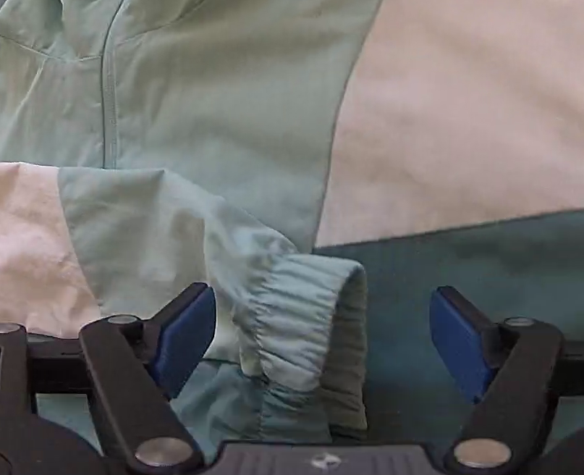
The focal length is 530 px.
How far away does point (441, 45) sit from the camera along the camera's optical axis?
0.626ft

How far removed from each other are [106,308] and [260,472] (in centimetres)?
15.9

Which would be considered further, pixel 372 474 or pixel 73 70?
pixel 73 70

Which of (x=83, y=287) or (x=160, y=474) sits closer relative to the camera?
(x=160, y=474)

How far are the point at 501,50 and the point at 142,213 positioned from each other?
14.8cm

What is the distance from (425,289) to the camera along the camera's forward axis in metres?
0.177

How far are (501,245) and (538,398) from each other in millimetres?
104

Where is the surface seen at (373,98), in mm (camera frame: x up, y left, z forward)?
(51, -30, 194)

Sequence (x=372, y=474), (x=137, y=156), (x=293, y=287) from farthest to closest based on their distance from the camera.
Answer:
1. (x=137, y=156)
2. (x=293, y=287)
3. (x=372, y=474)

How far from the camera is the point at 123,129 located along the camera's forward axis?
255 millimetres

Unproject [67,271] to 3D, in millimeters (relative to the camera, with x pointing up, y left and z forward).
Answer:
(-16, 94, 213)

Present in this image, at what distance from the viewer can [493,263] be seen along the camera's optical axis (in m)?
0.167

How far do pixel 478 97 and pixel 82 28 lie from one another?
221 mm

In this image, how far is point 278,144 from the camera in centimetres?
21.0

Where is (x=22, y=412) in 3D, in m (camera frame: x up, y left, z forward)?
(-0.025, 0.038, 0.066)

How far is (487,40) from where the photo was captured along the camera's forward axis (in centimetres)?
18.3

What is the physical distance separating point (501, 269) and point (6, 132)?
11.56 inches

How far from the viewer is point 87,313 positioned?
0.206 metres

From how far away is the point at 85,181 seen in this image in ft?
0.722

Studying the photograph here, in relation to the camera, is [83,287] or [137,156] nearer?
[83,287]

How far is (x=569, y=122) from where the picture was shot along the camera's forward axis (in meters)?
0.161

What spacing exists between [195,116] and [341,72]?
0.071 metres

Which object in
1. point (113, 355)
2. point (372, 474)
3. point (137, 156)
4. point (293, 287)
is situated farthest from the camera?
point (137, 156)
